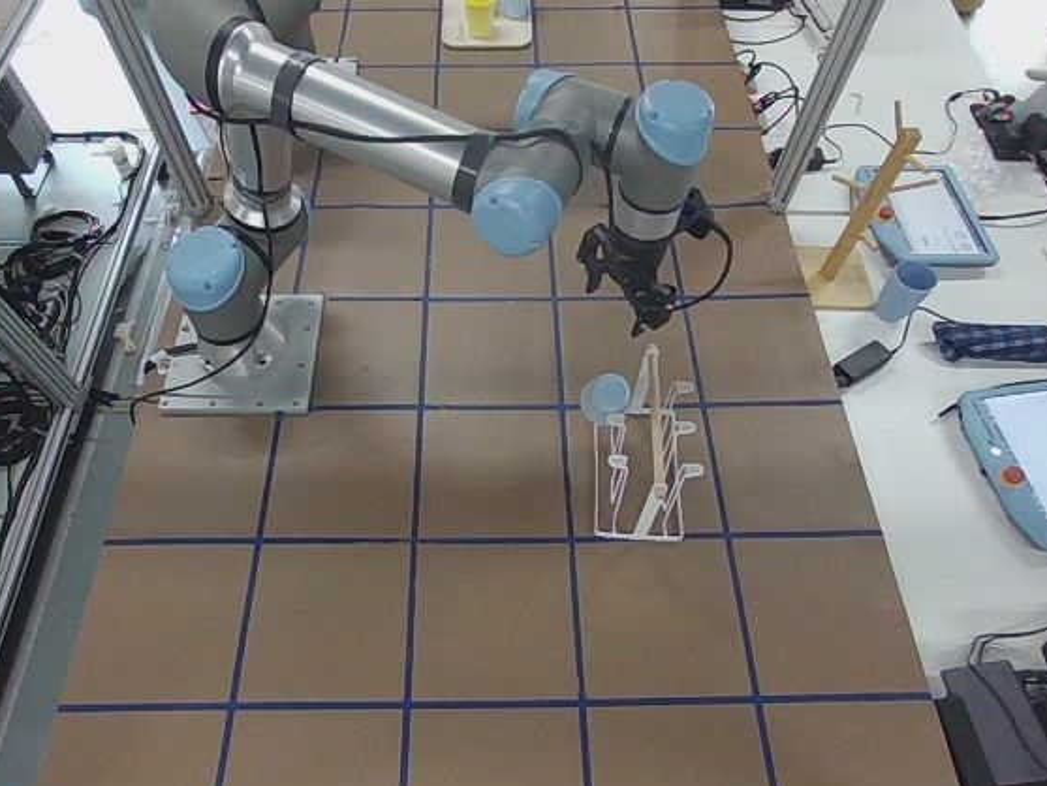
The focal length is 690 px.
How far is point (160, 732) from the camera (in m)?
0.93
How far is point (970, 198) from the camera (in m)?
1.49
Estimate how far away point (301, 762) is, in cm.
91.0
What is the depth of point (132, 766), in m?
0.91
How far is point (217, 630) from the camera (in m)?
1.00
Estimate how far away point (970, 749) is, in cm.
90.8
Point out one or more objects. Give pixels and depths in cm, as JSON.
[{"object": "aluminium frame post", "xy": [852, 36], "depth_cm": 110.0}, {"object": "blue plaid pencil case", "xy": [961, 343], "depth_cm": 130.2}, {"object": "wooden cup tree stand", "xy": [848, 277], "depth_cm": 140.0}, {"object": "blue cup on desk", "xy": [908, 282], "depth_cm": 129.6}, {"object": "black power adapter", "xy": [876, 352], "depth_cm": 130.4}]
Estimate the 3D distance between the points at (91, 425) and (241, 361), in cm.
117.2
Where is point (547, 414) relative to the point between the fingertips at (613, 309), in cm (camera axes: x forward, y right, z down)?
22.1, -7.1, 13.6
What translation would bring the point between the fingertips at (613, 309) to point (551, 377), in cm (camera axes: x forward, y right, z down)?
25.7, -6.2, 6.9
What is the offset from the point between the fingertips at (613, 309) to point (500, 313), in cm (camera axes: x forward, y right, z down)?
33.0, -14.9, -5.5
